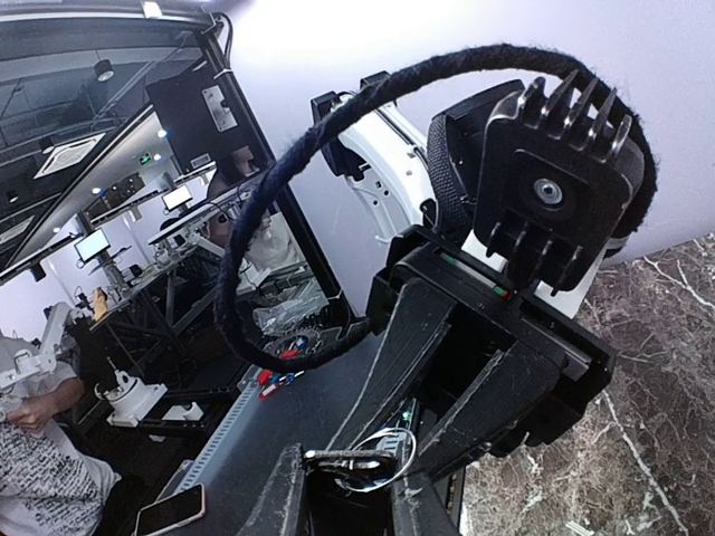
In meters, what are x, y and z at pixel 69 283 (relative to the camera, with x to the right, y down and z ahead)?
(-2.580, 0.131, 2.927)

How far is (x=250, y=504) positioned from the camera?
0.48 m

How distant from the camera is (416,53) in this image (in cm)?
58.4

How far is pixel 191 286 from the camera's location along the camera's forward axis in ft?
12.60

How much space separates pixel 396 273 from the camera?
0.14 meters

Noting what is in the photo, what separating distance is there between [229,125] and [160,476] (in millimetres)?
787

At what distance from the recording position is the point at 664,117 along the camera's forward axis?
1.618 feet

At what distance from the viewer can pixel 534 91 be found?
0.07 meters

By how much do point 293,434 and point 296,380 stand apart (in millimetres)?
162

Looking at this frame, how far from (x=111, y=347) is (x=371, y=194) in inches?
125.03

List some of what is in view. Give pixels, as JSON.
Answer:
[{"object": "keyring", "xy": [387, 463]}]

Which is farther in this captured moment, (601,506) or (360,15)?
(360,15)

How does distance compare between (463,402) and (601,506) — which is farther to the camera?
(601,506)

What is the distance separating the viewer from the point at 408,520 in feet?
0.20

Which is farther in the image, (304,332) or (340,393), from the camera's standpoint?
(304,332)

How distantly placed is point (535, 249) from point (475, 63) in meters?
0.05

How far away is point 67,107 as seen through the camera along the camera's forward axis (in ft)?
11.21

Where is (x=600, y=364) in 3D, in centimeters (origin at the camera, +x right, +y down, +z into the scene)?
(9.1, 3.4, 11.4)
